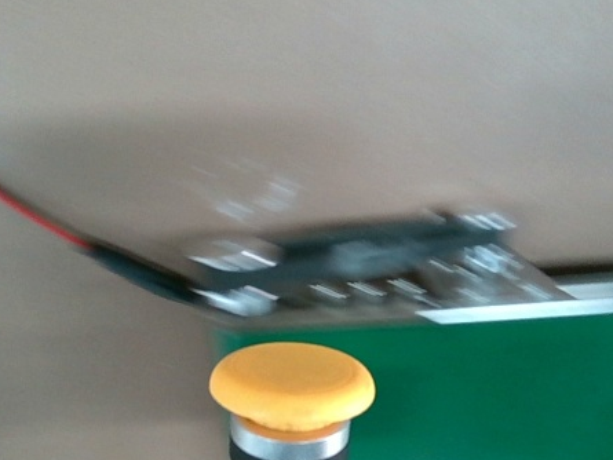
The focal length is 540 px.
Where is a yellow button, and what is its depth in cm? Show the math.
Location: (285, 386)
Edges: (210, 380), (374, 393)
Size in the image = √((374 - 210)² + (393 - 380)²) = 165 px
Real size ≈ 4.0 cm
Depth = focal length · real size / size in the image = 540 · 4.0 / 165 = 13.1 cm
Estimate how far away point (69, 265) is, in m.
0.252
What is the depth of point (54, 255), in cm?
25.0
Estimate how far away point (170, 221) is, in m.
0.246
